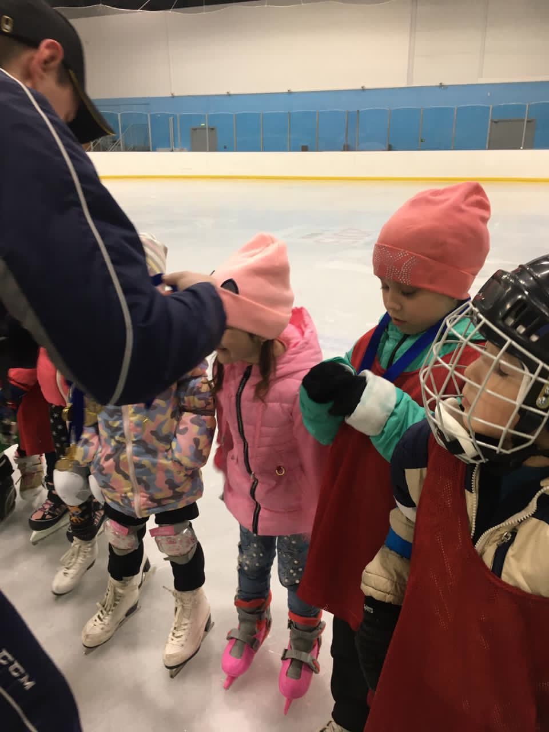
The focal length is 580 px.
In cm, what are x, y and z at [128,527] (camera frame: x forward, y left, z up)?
(134, 34, -37)

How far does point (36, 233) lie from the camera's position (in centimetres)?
52

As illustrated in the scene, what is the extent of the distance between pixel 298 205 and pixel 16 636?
7742 millimetres

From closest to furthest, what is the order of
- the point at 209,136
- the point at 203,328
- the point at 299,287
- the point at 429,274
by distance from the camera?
the point at 203,328, the point at 429,274, the point at 299,287, the point at 209,136

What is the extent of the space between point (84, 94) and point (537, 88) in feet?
45.8

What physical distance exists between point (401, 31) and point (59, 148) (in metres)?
15.1

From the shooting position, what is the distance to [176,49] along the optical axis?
597 inches

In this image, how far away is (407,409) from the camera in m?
0.88

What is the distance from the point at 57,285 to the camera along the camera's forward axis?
527 millimetres

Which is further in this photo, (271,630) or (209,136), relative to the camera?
(209,136)

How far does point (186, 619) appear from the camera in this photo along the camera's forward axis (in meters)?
1.37

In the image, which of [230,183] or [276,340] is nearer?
[276,340]

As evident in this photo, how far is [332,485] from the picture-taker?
1.02 meters

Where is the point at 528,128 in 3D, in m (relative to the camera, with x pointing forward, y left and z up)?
(11.15, -4.89, 4.57)

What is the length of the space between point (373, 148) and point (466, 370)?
1300cm

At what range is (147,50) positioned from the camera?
15.3 metres

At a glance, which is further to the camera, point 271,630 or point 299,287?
point 299,287

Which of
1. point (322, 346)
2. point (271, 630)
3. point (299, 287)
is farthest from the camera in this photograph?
point (299, 287)

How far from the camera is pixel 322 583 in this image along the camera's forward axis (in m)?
1.04

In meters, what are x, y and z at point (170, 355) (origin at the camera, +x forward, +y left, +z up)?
(0.60, 0.11, 0.01)

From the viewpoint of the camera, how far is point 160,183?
11055 millimetres

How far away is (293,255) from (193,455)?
3897 mm

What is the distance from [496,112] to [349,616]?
12607 millimetres
